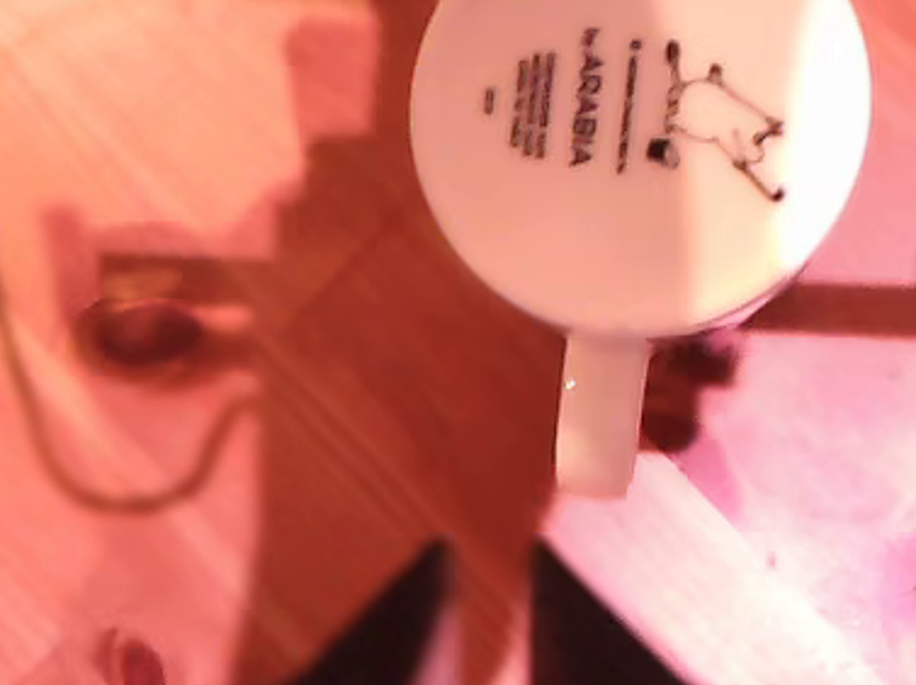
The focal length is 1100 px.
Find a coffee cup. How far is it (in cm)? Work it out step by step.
Location: (645, 100)
Endpoints: (434, 11), (779, 288)
Apparent size = √((779 - 434)² + (288 - 11)²) = 442 px
Real size ≈ 6.9 cm
Distance from the camera = focal length · real size / apparent size = 1100 · 6.9 / 442 = 17.2 cm
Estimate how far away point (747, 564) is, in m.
0.252
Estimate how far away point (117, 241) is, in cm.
27.3
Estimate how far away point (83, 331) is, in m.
0.275
